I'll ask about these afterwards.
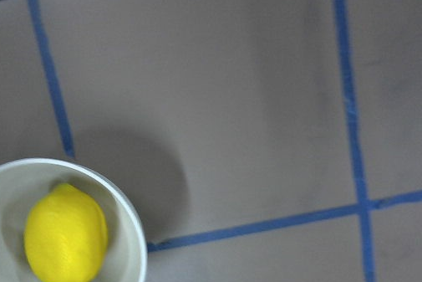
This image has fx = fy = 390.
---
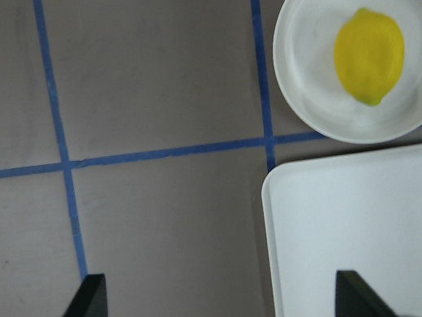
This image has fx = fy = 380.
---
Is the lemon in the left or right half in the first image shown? left
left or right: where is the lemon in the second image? right
